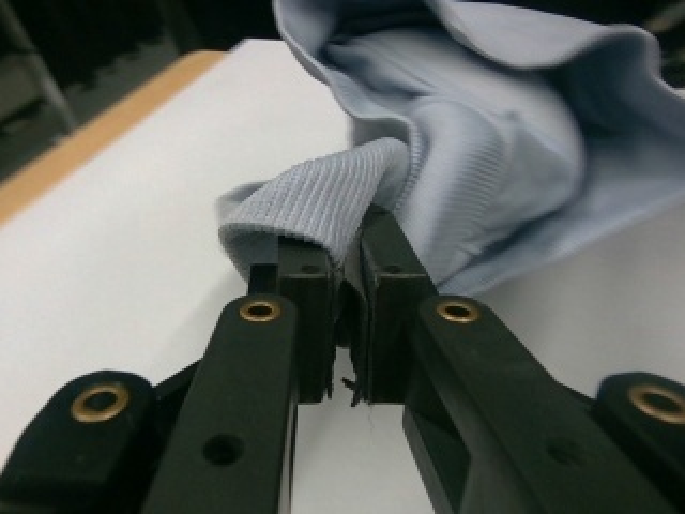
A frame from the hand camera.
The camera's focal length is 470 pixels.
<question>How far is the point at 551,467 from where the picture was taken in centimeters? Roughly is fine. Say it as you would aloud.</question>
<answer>five centimetres</answer>
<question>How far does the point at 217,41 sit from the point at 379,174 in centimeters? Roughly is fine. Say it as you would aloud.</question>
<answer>one hundred thirty-six centimetres</answer>
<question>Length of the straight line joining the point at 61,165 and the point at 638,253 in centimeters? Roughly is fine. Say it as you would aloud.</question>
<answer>forty-eight centimetres</answer>
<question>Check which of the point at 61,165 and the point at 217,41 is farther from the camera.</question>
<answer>the point at 217,41</answer>
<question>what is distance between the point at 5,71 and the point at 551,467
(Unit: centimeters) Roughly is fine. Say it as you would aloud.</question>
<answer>one hundred ninety-five centimetres</answer>
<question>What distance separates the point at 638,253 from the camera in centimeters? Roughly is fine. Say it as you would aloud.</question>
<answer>twenty-eight centimetres</answer>
